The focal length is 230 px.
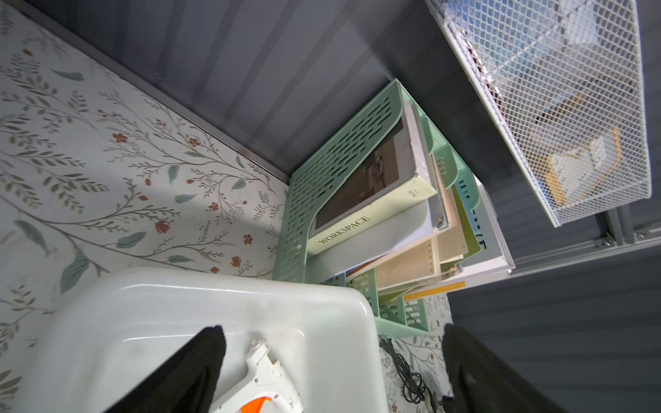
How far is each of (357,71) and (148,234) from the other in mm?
358

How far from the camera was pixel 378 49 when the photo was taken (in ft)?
1.077

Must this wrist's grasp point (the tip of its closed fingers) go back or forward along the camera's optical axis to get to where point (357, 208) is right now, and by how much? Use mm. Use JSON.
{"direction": "forward", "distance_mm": 193}

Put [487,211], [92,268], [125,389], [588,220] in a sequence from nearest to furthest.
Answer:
1. [125,389]
2. [92,268]
3. [487,211]
4. [588,220]

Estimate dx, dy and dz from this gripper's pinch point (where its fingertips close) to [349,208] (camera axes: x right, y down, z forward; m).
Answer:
(0.025, -0.048, 0.204)

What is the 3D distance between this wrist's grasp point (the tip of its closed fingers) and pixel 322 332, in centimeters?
26.8

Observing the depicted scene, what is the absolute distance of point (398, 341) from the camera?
0.526 meters

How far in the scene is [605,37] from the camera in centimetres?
20.5

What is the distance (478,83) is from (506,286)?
759 mm

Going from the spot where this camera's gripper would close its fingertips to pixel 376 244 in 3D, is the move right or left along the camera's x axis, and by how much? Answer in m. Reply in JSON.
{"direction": "right", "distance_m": 0.058}

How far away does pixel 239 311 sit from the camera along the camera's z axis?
0.867ft

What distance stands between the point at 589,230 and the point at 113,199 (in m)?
0.984

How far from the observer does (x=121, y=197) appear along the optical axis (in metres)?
0.286

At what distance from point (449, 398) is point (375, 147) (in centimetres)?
53.5

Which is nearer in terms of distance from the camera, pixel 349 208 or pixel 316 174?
pixel 349 208

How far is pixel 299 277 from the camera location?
12.74 inches

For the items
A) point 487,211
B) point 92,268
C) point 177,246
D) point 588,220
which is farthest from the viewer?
point 588,220

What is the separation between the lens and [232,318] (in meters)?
0.278

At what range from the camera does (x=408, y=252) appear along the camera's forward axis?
385 millimetres

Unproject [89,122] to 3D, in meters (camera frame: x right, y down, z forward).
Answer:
(-0.305, -0.099, 0.294)

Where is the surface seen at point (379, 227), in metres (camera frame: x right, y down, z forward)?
(0.064, 0.026, 0.301)

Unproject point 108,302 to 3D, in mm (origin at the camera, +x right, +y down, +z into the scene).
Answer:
(-159, 65, 166)

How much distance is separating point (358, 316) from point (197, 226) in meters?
0.255

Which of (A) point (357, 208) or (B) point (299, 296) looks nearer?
(B) point (299, 296)

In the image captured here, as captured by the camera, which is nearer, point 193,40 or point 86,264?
point 86,264

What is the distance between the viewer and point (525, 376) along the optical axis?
625 millimetres

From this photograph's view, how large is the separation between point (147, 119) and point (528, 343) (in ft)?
3.301
